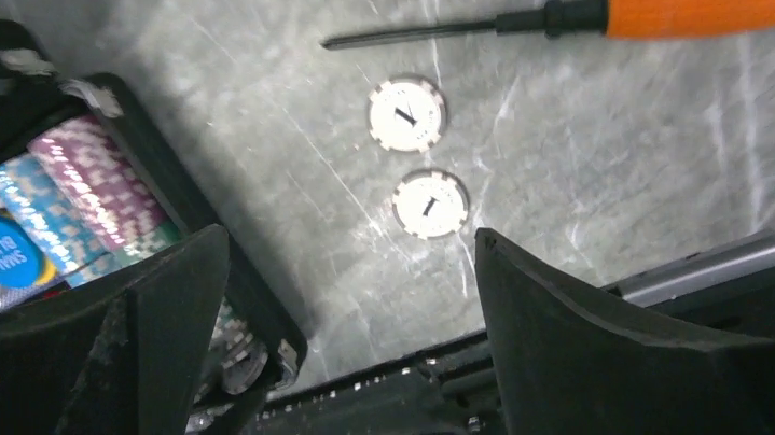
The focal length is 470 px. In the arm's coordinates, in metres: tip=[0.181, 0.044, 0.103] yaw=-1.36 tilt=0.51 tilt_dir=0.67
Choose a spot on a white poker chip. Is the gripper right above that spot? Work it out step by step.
White poker chip: at (407, 111)
Spot straight below the gripper: (404, 136)
Error right in the image ≈ 0.002 m
Error up in the image ≈ 0.013 m
Image right, in the arm's axes = (cos(yaw), sin(yaw)) = (cos(-1.36), sin(-1.36)) = (0.209, -0.978)
Image up, in the arm's axes = (-sin(yaw), cos(yaw)) = (0.978, 0.209)
Move = error right × image right + error up × image up = 0.002 × (0.209, -0.978) + 0.013 × (0.978, 0.209) = (0.013, 0.001) m
Target = tip + move = (0.181, 0.044) + (0.013, 0.001) = (0.194, 0.045) m
Distance to move = √(0.013² + 0.001²) = 0.013 m
Lined up (within 0.02 m)? 0.013 < 0.02, so yes
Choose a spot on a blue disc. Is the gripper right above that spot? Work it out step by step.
Blue disc: at (4, 252)
Spot straight below the gripper: (404, 136)
Error right in the image ≈ -0.234 m
Error up in the image ≈ -0.078 m
Image right, in the arm's axes = (cos(yaw), sin(yaw)) = (cos(-1.36), sin(-1.36)) = (0.209, -0.978)
Image up, in the arm's axes = (-sin(yaw), cos(yaw)) = (0.978, 0.209)
Move = error right × image right + error up × image up = -0.234 × (0.209, -0.978) + (-0.078) × (0.978, 0.209) = (-0.125, 0.213) m
Target = tip + move = (0.181, 0.044) + (-0.125, 0.213) = (0.056, 0.257) m
Distance to move = √((-0.125)² + 0.213²) = 0.247 m
Lined up (within 0.02 m)? 0.247 ≥ 0.02, so no
